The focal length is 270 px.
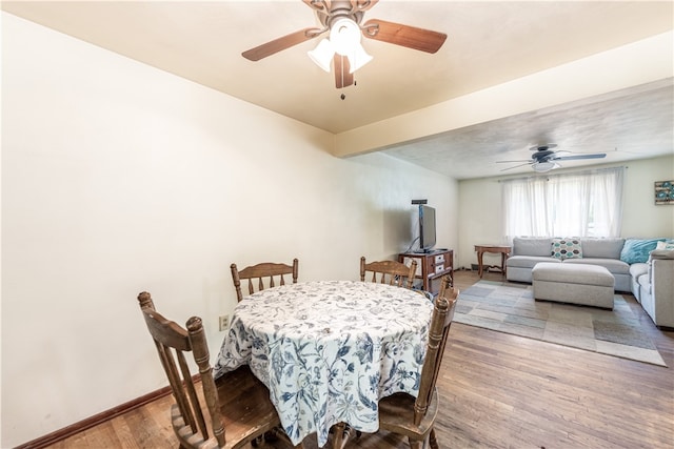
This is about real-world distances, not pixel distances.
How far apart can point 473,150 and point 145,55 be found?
3836 mm

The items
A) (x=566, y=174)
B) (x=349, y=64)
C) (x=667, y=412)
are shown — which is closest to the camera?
(x=349, y=64)

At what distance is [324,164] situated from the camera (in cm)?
300

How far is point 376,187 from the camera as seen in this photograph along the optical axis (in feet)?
12.3

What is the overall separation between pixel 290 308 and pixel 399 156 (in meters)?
3.36

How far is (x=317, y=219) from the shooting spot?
2.88 metres

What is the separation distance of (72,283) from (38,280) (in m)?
0.13

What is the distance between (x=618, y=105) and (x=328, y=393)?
335 cm

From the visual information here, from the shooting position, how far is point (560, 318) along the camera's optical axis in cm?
314

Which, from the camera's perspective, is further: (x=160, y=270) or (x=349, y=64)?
(x=160, y=270)

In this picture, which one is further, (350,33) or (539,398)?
(539,398)

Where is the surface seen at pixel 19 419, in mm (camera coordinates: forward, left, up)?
(1354, 1595, -979)

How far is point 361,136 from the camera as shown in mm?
2898

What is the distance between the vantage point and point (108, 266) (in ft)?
5.28

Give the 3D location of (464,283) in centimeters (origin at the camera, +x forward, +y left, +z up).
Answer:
(495, -235, -108)

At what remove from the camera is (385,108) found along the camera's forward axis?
2.45m

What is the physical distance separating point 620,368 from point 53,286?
385 cm

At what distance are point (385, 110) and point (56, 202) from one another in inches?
95.1

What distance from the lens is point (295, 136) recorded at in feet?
8.81

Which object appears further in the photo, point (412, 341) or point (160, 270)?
point (160, 270)

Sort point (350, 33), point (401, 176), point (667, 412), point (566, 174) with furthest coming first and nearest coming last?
point (566, 174), point (401, 176), point (667, 412), point (350, 33)

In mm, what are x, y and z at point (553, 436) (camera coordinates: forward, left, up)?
(1449, -1164, -1144)

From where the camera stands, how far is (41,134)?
4.66 feet
